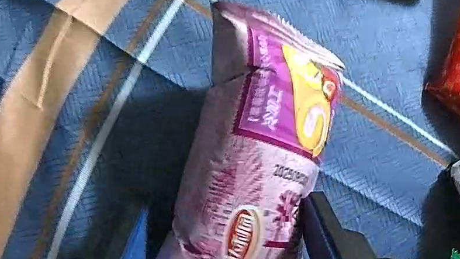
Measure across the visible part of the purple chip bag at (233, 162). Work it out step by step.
Physical size: about 4.2 cm
Opposite edges: (189, 154), (317, 177)
Size in the image = sqrt((317 - 189)^2 + (177 - 154)^2) = 130 px
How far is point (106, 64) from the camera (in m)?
0.14
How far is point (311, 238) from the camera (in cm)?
10.4
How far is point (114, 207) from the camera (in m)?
0.12
